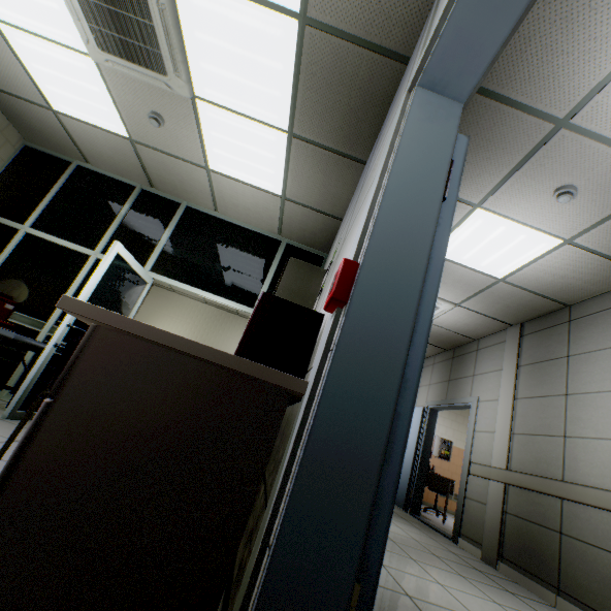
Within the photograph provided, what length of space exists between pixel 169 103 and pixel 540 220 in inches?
153

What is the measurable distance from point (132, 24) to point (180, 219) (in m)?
2.51

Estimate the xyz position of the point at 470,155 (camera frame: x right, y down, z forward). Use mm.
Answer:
(1421, -1292, 2810)

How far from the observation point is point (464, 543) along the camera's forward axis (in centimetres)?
456

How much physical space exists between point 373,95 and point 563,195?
5.97 ft

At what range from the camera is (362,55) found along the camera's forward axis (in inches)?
94.3

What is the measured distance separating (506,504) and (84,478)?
495 centimetres

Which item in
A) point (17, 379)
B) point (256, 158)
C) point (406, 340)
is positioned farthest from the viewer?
point (17, 379)

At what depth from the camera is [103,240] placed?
4.68 m

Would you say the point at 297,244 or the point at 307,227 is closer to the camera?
the point at 307,227

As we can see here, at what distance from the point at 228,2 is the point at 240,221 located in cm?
285

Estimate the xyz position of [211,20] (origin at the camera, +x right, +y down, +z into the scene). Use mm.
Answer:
(-716, -2170, 2544)

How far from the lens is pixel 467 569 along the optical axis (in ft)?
11.2

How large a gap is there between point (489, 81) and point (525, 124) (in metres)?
0.46

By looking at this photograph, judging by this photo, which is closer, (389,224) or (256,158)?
(389,224)

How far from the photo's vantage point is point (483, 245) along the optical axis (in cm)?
375

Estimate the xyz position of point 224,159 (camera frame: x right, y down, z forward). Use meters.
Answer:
(-0.95, -1.72, 3.92)

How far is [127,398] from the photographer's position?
3.34ft

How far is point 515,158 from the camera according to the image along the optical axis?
270cm

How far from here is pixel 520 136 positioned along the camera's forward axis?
2.53 meters

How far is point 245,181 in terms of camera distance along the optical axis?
4.15 m

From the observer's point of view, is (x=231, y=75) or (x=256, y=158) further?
(x=256, y=158)

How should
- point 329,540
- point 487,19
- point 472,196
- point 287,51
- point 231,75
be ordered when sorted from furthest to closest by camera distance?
point 472,196 > point 231,75 > point 287,51 > point 487,19 > point 329,540
